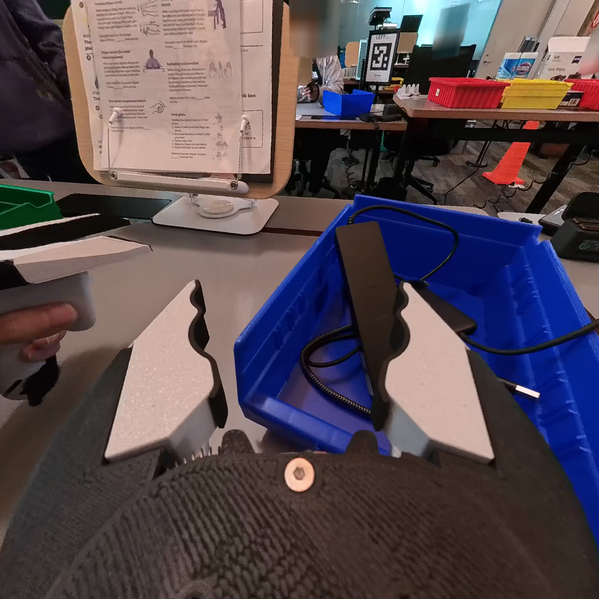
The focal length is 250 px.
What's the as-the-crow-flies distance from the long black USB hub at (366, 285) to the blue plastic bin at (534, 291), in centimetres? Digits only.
15.6
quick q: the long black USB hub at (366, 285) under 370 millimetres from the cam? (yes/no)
yes
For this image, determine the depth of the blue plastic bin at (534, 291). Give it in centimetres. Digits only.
23.6
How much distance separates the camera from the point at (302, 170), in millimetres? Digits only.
2222
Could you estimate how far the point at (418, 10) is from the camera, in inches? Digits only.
179.6
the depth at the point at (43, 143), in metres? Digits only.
0.756
